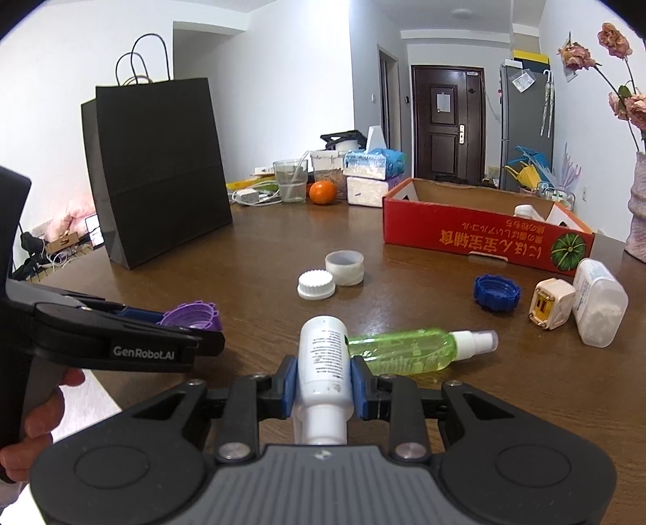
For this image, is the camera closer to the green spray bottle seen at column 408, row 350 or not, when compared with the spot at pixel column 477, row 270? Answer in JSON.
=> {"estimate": true}
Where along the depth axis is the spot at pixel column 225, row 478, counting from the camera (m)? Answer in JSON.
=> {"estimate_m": 0.047}
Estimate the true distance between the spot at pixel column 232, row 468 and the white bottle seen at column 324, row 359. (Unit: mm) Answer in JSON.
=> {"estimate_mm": 82}
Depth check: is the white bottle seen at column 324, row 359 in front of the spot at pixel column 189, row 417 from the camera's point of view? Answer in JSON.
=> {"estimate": false}
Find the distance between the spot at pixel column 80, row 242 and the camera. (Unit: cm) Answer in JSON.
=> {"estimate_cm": 150.8}
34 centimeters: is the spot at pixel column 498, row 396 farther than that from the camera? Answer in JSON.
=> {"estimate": false}
